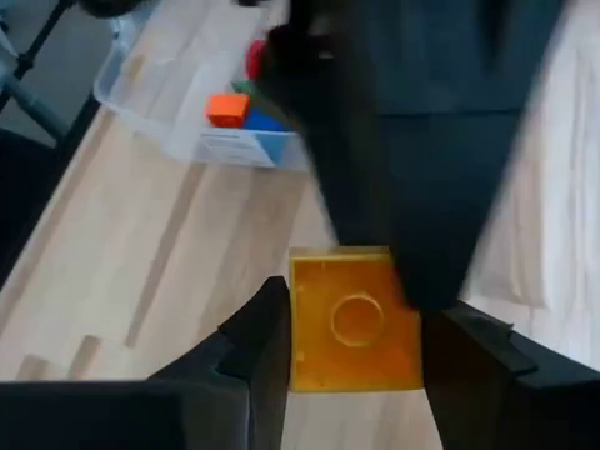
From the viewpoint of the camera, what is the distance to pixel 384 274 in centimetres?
9.5

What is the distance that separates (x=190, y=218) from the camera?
0.328 meters

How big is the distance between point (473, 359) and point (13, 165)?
1.508 ft

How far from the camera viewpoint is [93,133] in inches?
15.65

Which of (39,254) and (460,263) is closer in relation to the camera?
(460,263)

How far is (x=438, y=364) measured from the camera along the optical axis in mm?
82

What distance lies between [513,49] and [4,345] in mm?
390

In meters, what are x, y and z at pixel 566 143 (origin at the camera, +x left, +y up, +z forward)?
(-0.187, 0.057, 0.275)

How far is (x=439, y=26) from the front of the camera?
66 mm

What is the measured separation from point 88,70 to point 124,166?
0.146 metres

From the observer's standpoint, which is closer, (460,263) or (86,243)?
(460,263)

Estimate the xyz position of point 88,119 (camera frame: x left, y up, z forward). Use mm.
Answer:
(208, 104, 406)

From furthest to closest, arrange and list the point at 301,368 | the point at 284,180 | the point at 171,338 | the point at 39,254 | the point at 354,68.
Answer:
the point at 39,254
the point at 284,180
the point at 171,338
the point at 301,368
the point at 354,68

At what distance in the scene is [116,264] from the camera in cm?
32.8

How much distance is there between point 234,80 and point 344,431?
0.304 m

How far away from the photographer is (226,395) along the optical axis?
5.5 cm

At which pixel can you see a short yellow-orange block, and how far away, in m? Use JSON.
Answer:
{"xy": [355, 320], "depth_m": 0.095}

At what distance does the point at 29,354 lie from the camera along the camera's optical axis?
31.4cm
